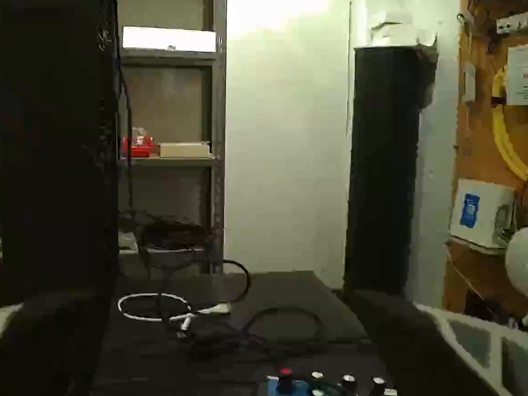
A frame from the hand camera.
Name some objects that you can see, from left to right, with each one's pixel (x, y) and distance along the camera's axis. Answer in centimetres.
- white box: [156, 38]; 156.5 cm
- white box: [200, 150]; 162.8 cm
- white box: [482, 218]; 134.2 cm

